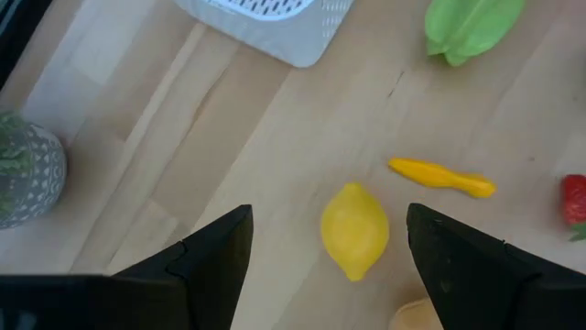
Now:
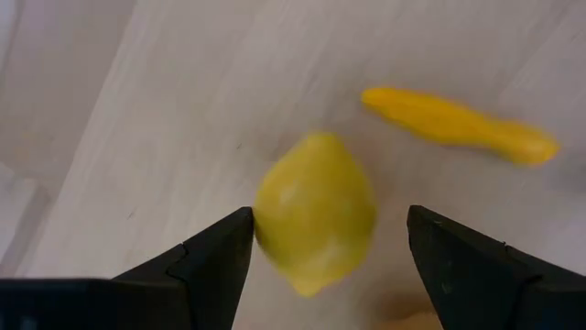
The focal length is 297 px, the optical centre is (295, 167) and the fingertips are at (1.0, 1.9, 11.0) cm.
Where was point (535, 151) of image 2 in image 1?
[482, 188]
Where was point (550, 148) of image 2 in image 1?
[491, 187]
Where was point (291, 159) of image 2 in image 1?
[339, 197]
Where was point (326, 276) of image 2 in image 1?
[363, 262]
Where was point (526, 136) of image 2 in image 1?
[477, 181]
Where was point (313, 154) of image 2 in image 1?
[350, 194]
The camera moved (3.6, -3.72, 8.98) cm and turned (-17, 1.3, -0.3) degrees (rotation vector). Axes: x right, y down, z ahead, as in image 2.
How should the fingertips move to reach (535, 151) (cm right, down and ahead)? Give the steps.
Match in image 1: (482, 188)
Lens distortion: small
With the camera's turn undone = (482, 188) rotated by (17, -1.3, 0.3) degrees = (477, 100)
Shift in x = 477 − 535 = -58 px
Pixels from centre = 477 − 295 = 182 px
Depth = (focal length × move right − pixels from centre × move ahead) ÷ shift = (297 × 3.6 − 182 × 8.98) ÷ (-58) = (1069.2 − 1634.36) ÷ (-58) = -565.16 ÷ (-58) = 9.7 cm
Right of the camera = (x − centre x) × depth ÷ focal length = (535 − 295) × 9.7 ÷ 297 = 7.8 cm
Down from the camera = (y − centre y) × depth ÷ focal length = (151 − 167) × 9.7 ÷ 297 = -0.5 cm
From the fingertips = (right, down, depth) − fingertips = (7.8, -0.5, 9.7) − (1.0, 1.9, 11.0) = (6.8, -2.4, -1.3) cm
Would closing now pinch that exact spot? no
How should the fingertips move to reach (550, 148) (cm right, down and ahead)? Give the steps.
Match in image 1: (491, 187)
Lens distortion: small
With the camera's turn undone = (491, 187) rotated by (17, -1.3, 0.3) degrees = (486, 99)
Shift in x = 486 − 550 = -64 px
Pixels from centre = 486 − 295 = 191 px
Depth = (focal length × move right − pixels from centre × move ahead) ÷ shift = (297 × 3.6 − 191 × 8.98) ÷ (-64) = (1069.2 − 1715.18) ÷ (-64) = -645.98 ÷ (-64) = 10.1 cm
Right of the camera = (x − centre x) × depth ÷ focal length = (550 − 295) × 10.1 ÷ 297 = 8.7 cm
Down from the camera = (y − centre y) × depth ÷ focal length = (148 − 167) × 10.1 ÷ 297 = -0.6 cm
From the fingertips = (right, down, depth) − fingertips = (8.7, -0.6, 10.1) − (1.0, 1.9, 11.0) = (7.7, -2.5, -0.9) cm
Would closing now pinch that exact spot? no
